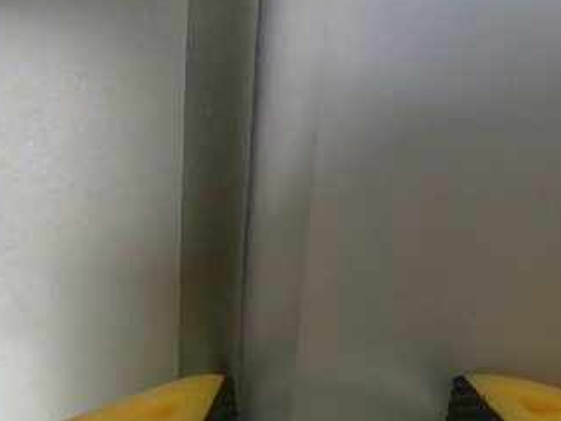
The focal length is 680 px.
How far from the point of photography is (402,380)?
9.0cm

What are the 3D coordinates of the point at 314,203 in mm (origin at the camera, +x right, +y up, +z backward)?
(4, 1, -84)

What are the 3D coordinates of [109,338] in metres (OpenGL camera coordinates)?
(-0.023, -0.017, -0.095)

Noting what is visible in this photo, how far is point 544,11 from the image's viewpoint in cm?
7.1

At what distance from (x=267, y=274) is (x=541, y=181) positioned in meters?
0.04

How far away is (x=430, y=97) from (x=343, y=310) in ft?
0.10

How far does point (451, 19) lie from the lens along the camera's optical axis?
7.3 centimetres

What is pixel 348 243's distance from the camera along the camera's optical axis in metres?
0.08

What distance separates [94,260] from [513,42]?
2.34 inches

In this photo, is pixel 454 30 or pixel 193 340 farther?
pixel 193 340

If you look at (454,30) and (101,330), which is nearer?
(454,30)

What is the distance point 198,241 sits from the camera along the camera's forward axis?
0.296 ft

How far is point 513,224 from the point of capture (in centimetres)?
8.0

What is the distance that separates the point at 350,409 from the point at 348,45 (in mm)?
48

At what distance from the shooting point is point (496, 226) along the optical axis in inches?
3.17

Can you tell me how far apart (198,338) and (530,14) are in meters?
0.06

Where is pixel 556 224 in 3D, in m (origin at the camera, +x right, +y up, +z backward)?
(0.033, -0.002, -0.079)

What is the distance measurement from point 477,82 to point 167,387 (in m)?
0.05

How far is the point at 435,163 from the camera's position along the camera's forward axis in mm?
79

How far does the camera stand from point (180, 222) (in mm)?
90
